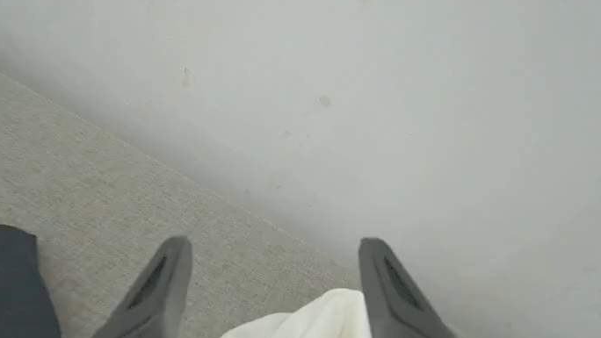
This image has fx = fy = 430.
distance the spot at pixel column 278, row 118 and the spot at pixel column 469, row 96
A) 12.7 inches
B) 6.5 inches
B) 6.5 inches
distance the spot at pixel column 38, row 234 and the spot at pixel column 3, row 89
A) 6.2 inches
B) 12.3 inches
A) 6.2 inches
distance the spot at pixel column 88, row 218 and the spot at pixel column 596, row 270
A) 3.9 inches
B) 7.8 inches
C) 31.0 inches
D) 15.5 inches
D) 15.5 inches
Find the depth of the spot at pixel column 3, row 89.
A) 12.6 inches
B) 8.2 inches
A) 12.6 inches
